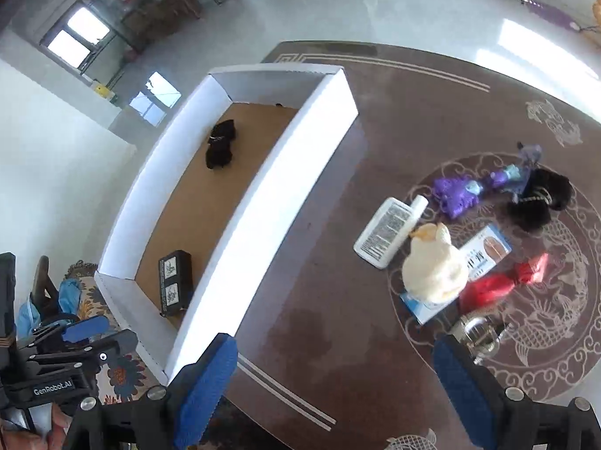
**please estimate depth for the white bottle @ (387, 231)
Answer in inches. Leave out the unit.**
12.8

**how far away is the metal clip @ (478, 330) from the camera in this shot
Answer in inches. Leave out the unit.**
9.6

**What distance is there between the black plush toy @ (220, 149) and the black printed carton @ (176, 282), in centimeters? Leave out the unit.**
24.5

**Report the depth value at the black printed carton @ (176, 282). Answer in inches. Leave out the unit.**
15.2

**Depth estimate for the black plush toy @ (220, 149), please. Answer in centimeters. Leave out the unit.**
42.6

